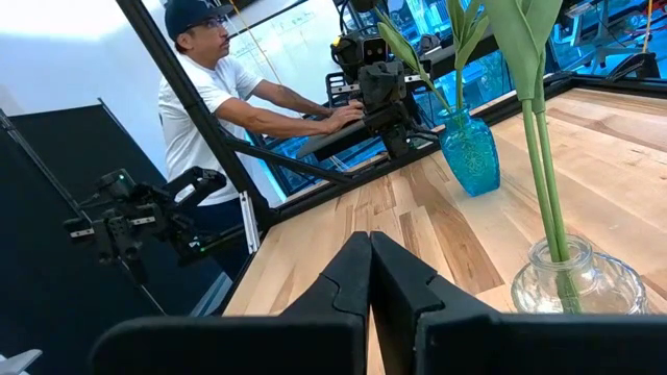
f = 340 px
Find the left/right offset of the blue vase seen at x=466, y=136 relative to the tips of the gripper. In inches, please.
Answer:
6.2 inches right
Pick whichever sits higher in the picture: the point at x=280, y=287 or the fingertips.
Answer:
the fingertips
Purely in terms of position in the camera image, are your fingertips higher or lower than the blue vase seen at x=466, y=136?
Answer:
lower
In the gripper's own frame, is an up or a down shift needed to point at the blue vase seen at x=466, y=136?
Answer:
down
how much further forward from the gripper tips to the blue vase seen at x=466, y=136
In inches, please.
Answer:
approximately 13.9 inches
